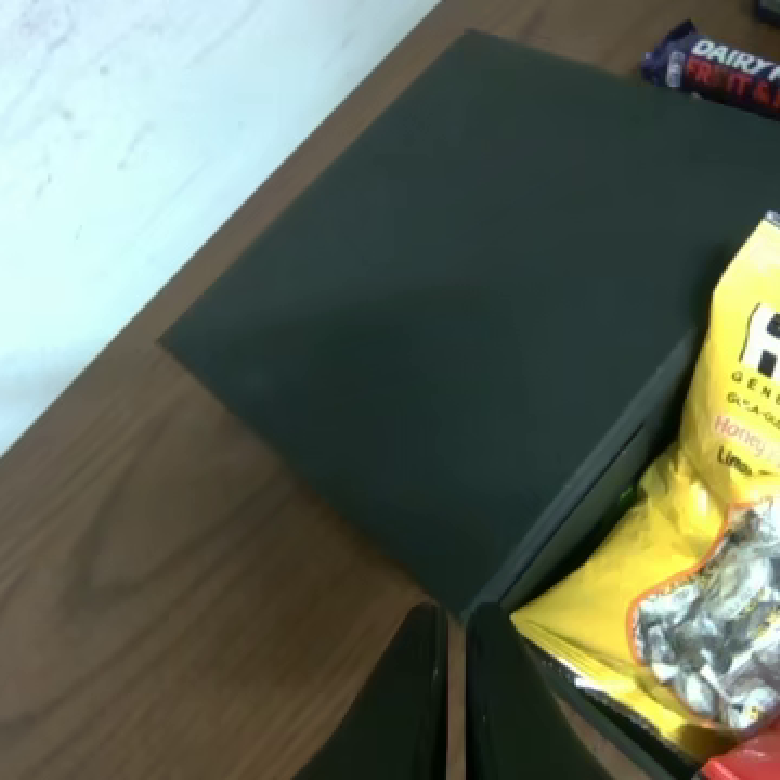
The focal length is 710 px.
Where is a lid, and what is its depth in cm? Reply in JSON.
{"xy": [434, 332], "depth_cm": 24.8}
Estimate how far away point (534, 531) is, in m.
0.206
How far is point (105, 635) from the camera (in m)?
0.316
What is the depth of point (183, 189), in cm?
40.9
